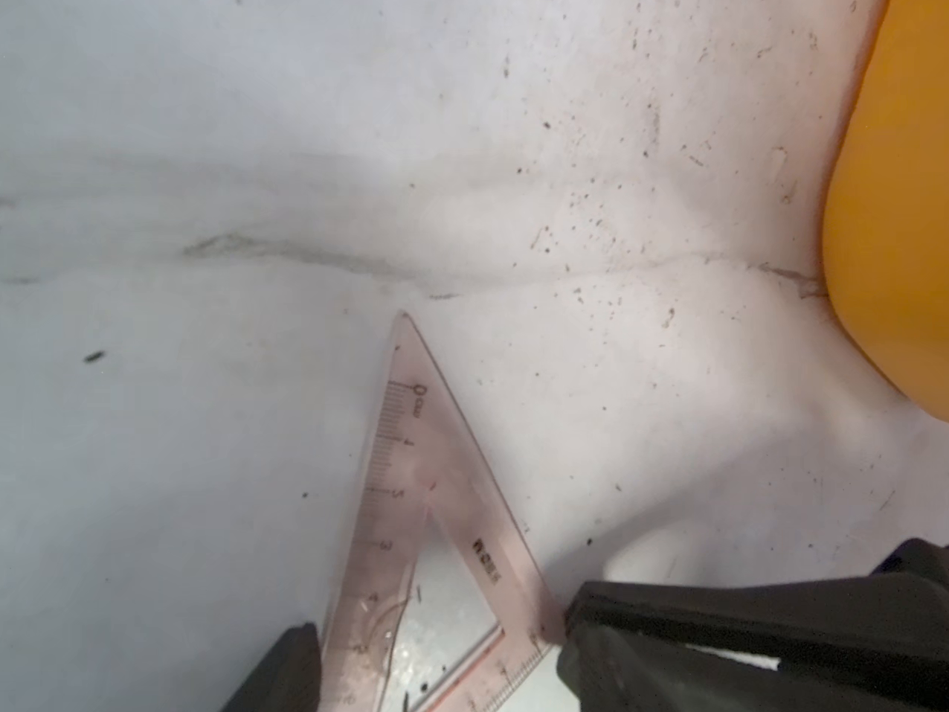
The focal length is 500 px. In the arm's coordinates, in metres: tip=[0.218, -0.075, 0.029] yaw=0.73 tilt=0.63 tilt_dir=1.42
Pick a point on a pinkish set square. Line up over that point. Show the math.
Pinkish set square: at (448, 506)
Spot straight below the gripper: (419, 613)
Offset right in the picture ≈ 0.007 m
Offset up in the picture ≈ 0.022 m
Picture right, in the arm's axes = (cos(yaw), sin(yaw)) = (cos(0.73), sin(0.73)) = (0.745, 0.667)
Picture up, in the arm's axes = (-sin(yaw), cos(yaw)) = (-0.667, 0.745)
Move = offset right · picture right + offset up · picture up = 0.007 · (0.745, 0.667) + 0.022 · (-0.667, 0.745) = (-0.009, 0.021) m
New position = tip + move = (0.218, -0.075) + (-0.009, 0.021) = (0.209, -0.054) m
Distance to move = √((-0.009)² + 0.021²) = 0.023 m
Lined up before moving (within 0.02 m)? 0.023 ≥ 0.02, so no
